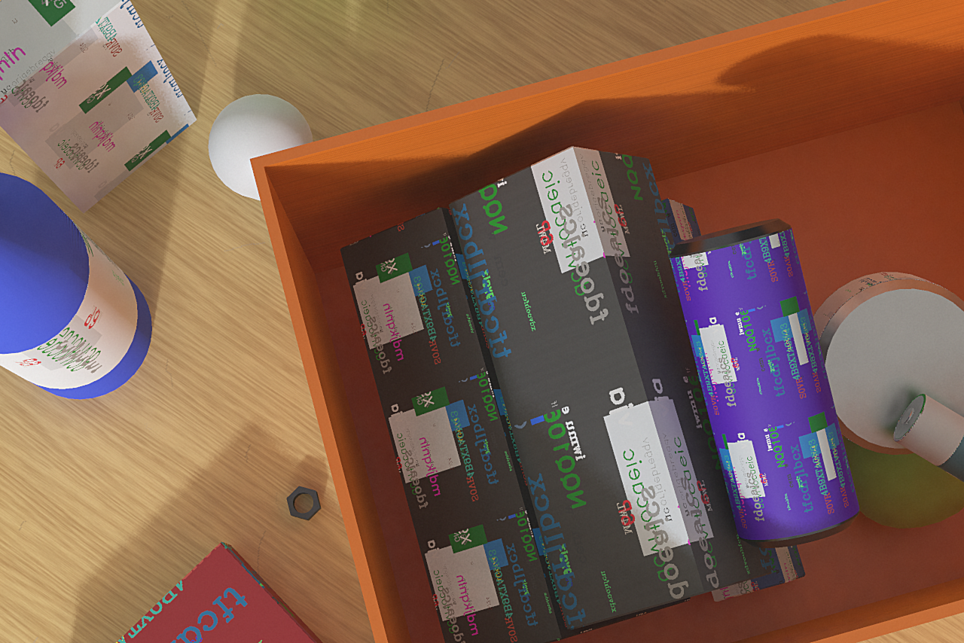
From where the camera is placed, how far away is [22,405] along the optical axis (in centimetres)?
93.0

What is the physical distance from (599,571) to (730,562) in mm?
56

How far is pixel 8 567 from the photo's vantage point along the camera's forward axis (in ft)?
2.998

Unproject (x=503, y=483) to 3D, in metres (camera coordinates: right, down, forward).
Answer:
(0.009, 0.071, 0.758)

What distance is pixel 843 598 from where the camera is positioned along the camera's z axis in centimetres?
90.7

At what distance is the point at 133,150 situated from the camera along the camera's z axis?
36.51 inches

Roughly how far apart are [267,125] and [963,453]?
0.388 meters

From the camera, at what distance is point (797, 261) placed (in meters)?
0.724

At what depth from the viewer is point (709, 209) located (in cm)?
94.5

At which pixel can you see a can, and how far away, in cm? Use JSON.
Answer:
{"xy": [890, 353], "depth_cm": 81.1}

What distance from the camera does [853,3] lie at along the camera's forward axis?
73.8cm

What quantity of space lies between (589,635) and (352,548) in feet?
0.803

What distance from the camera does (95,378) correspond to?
88.7cm

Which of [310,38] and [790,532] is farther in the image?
[310,38]

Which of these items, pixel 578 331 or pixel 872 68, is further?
pixel 872 68

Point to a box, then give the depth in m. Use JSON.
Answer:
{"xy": [602, 384], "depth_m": 0.739}

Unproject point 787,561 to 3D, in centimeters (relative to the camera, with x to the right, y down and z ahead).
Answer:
(15.5, 12.1, 87.0)

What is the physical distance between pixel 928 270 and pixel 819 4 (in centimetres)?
16.4
